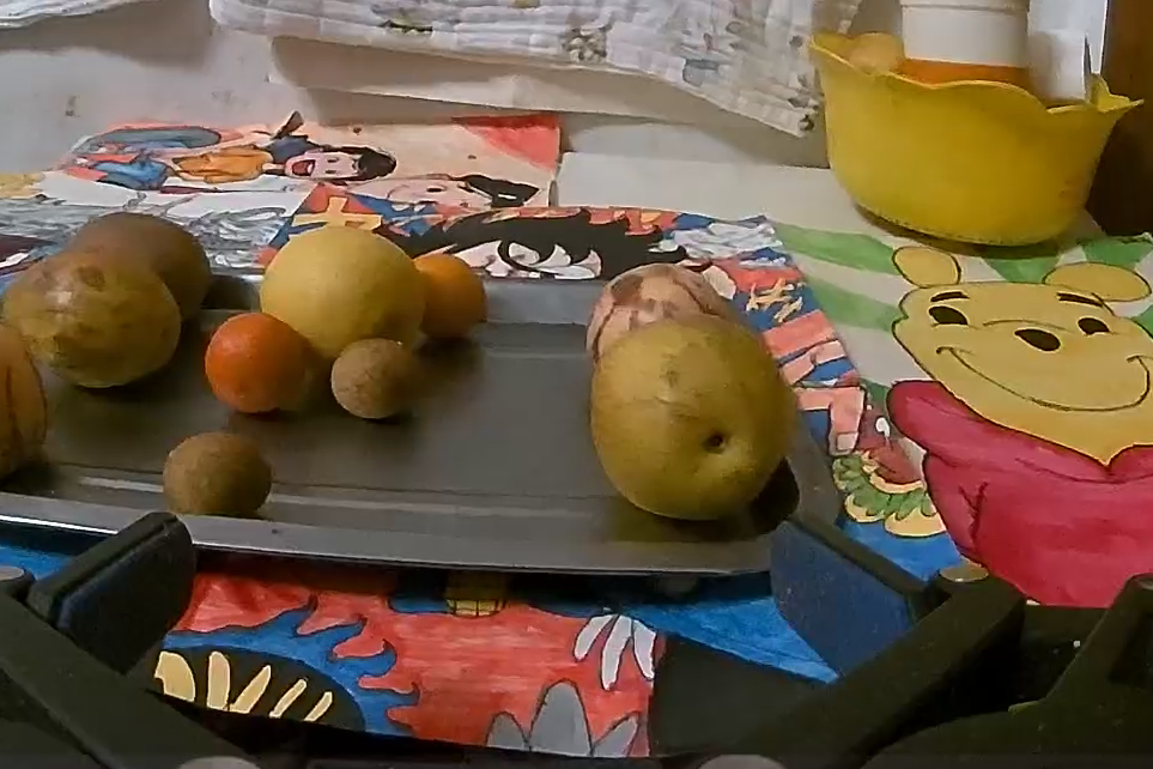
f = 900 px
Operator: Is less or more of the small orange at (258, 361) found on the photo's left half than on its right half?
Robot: more
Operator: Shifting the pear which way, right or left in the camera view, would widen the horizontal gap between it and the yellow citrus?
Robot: right
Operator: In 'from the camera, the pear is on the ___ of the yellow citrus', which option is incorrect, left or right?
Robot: left
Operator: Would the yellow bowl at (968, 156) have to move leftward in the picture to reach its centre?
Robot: yes
